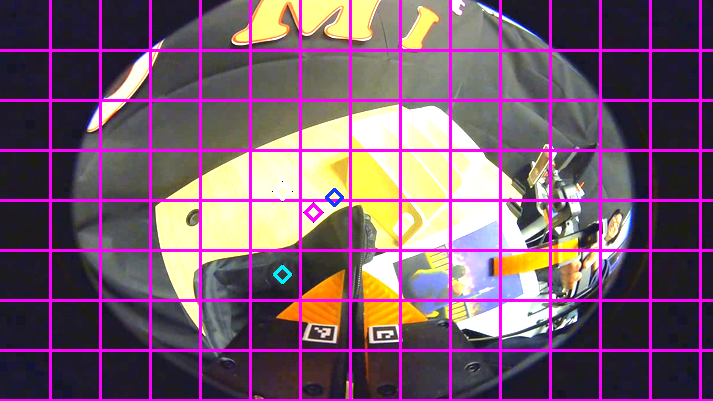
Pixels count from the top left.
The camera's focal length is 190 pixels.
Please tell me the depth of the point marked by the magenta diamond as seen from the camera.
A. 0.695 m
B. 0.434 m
B
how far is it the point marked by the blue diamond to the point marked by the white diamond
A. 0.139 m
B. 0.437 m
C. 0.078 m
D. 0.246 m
A
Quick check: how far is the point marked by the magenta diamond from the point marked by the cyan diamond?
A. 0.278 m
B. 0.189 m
B
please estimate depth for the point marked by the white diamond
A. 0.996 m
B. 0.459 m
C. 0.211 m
B
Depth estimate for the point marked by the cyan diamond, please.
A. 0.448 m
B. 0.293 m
B
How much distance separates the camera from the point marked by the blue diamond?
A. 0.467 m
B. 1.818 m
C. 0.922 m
A
